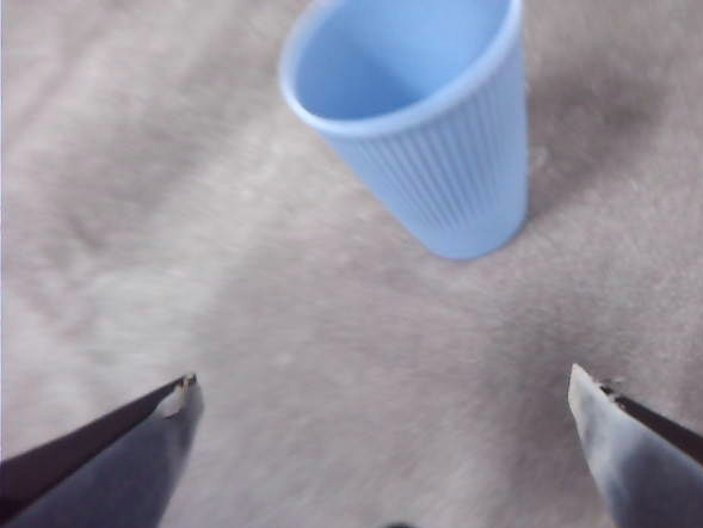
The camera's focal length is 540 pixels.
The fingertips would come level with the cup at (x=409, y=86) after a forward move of 133 mm.
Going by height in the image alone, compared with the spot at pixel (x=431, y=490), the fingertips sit higher.
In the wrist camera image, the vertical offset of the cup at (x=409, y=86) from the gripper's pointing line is 68 mm up.
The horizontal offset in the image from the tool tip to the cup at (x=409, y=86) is 8 mm to the right.
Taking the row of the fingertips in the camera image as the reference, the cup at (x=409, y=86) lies above it.
